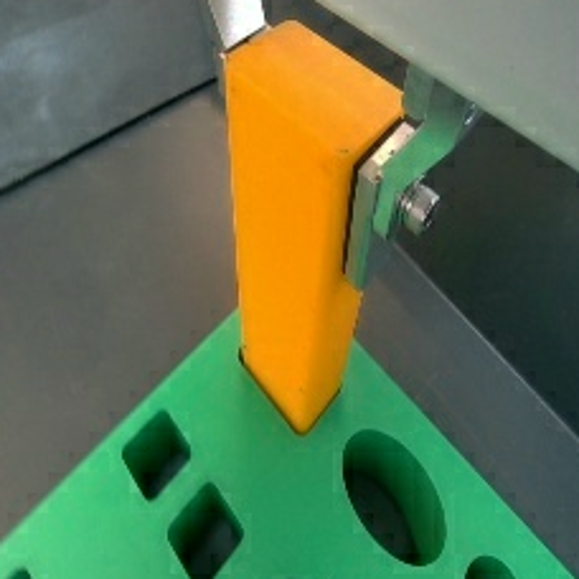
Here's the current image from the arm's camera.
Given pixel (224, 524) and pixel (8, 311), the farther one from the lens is pixel (8, 311).
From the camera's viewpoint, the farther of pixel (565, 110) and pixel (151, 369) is pixel (151, 369).
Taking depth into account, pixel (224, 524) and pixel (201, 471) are 49 millimetres apart.
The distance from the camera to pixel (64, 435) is 246 millimetres.
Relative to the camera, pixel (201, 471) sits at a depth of 194 millimetres.
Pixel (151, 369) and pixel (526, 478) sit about 251 millimetres from each other.
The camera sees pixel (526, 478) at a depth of 251 millimetres.
